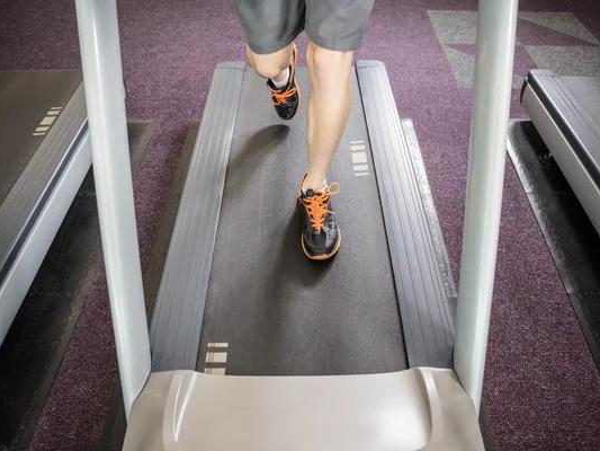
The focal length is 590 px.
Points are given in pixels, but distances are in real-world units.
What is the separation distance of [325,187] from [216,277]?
38 cm

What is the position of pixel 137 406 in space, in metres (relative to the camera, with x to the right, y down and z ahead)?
(-0.30, 0.33, 1.08)

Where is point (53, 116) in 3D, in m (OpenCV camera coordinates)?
(-0.82, -0.36, 1.96)

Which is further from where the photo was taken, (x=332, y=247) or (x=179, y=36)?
(x=179, y=36)

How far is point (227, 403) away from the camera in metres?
1.10

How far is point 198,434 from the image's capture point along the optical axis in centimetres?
104

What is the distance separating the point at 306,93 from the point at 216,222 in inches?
30.8

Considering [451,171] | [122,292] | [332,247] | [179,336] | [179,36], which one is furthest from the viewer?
[179,36]

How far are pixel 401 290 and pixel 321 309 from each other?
0.67ft

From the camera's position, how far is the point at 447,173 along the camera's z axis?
6.63 feet

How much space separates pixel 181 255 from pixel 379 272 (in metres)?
0.52

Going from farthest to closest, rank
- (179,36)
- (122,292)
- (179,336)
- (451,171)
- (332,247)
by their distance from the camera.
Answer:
(179,36), (451,171), (332,247), (179,336), (122,292)

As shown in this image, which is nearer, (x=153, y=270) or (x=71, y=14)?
(x=153, y=270)

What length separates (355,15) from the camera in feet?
4.14

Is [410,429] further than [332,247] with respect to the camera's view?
No

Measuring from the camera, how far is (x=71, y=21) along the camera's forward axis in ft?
10.2

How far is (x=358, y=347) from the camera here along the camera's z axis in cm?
130

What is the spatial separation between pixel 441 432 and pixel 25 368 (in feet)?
3.18

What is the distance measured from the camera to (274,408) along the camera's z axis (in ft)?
3.57

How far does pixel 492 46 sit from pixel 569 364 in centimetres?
85

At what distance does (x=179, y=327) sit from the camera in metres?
1.33

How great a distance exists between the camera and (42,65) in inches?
108

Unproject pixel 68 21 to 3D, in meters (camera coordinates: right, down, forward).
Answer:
(-1.23, -1.07, 3.11)
